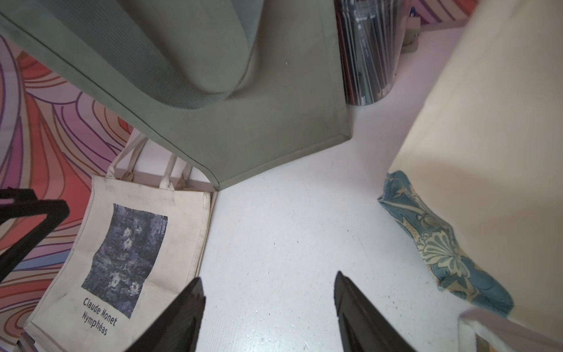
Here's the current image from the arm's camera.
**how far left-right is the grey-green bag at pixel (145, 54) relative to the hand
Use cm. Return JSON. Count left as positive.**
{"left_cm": 10.3}

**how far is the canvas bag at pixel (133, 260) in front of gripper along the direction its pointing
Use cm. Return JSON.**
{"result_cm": 21.0}

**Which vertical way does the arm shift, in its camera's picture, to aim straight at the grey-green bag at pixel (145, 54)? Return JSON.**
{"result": "up"}

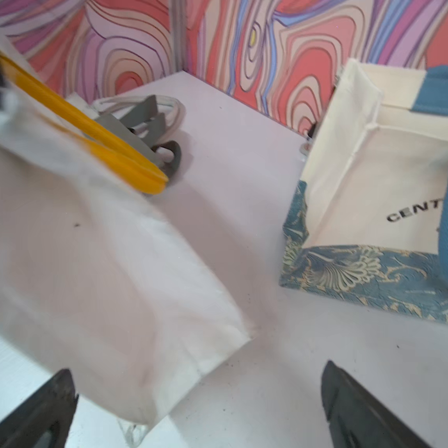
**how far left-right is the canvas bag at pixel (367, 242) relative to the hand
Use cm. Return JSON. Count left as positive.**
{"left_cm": -19.2}

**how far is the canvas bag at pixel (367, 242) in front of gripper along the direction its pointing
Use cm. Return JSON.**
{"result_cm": 21.1}

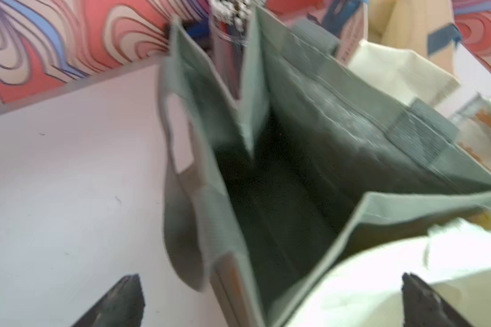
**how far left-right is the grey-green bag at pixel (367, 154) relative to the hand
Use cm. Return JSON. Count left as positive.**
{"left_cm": -9.2}

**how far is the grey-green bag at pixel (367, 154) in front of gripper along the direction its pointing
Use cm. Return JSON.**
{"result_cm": 17.8}

